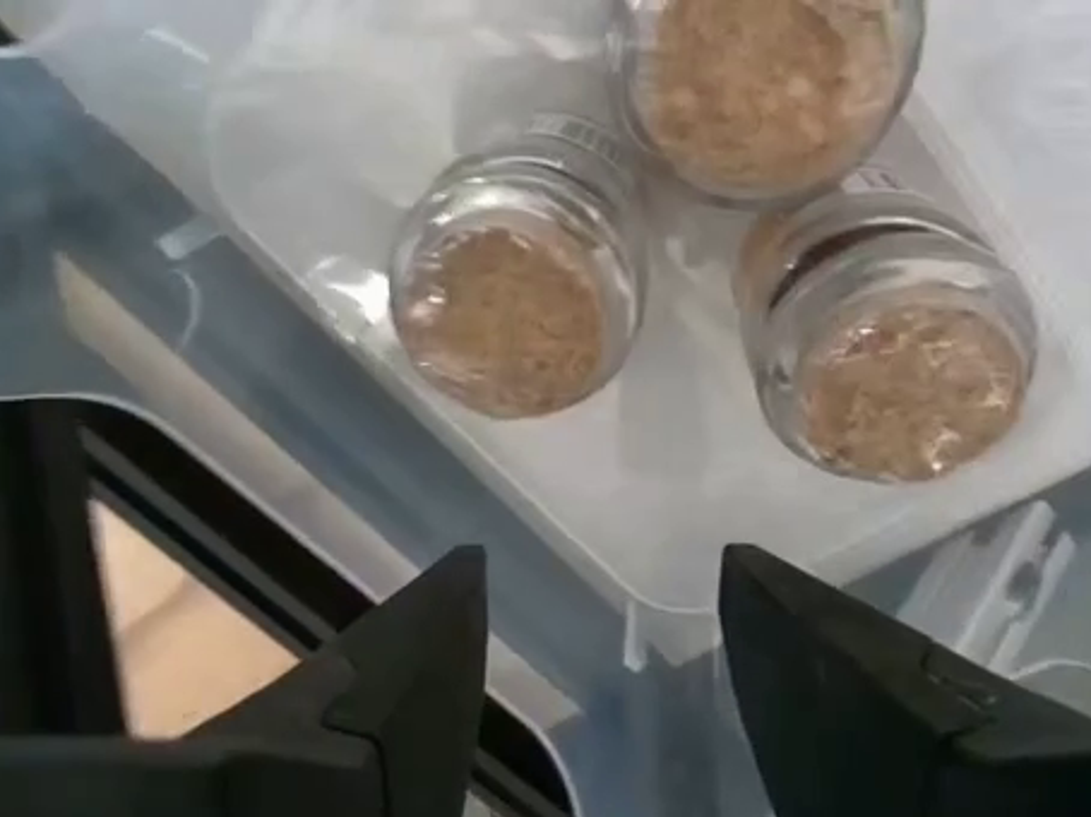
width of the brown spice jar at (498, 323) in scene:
30mm.
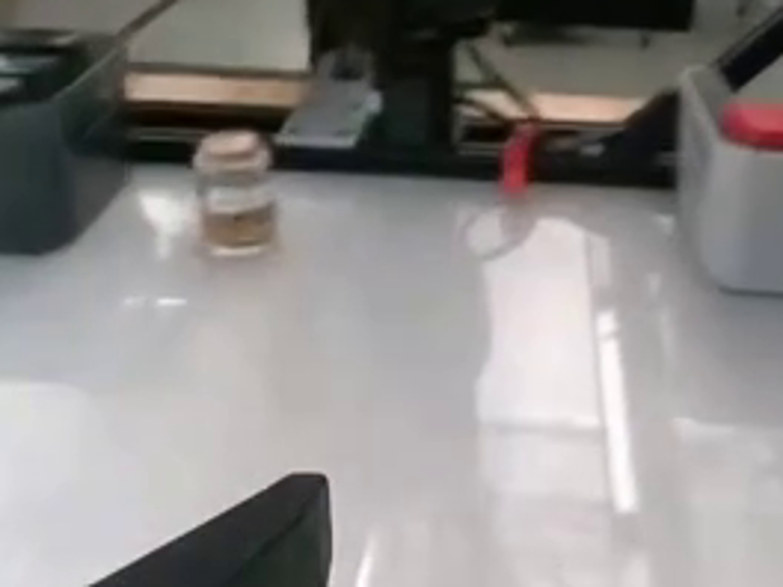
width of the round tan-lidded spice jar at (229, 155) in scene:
38mm.
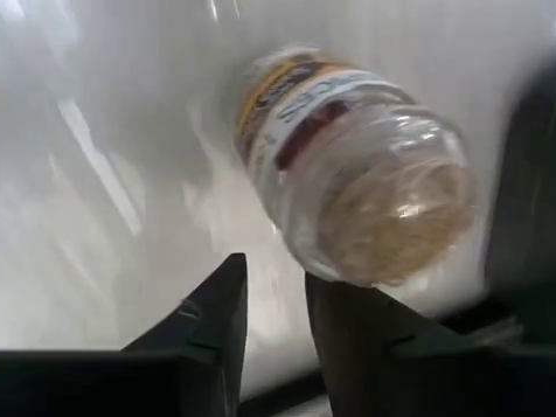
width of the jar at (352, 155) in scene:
40mm.
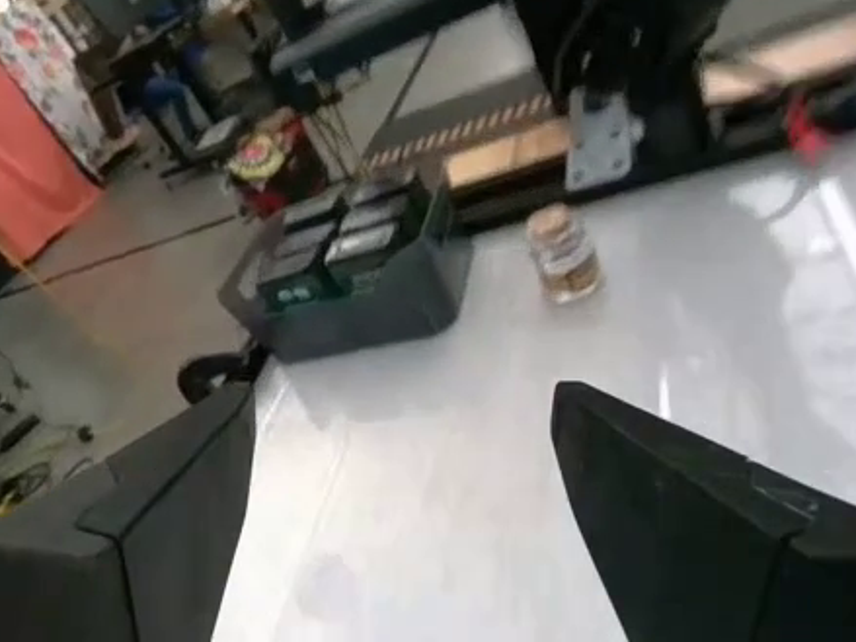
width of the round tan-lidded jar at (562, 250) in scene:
37mm.
